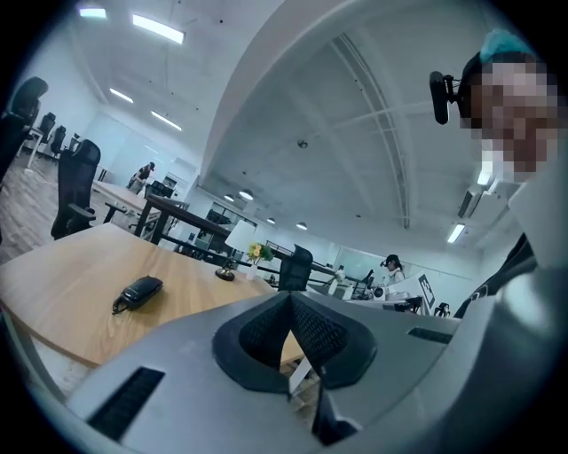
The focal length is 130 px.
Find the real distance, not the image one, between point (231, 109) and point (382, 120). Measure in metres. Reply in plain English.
As the crow flies, point (231, 109) to point (382, 120) is 2.241 m.
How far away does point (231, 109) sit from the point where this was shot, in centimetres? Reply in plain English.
Relative to the camera, point (231, 109) sits at a depth of 113.0 cm.
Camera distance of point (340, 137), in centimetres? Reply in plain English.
Relative to the camera, point (340, 137) sits at a depth of 239.9 cm.
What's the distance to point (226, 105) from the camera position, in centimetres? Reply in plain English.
From the lens, point (226, 105) is about 108.2 cm away.
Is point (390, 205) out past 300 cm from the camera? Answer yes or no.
Yes
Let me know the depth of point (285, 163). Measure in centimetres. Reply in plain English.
The depth of point (285, 163) is 385.7 cm.
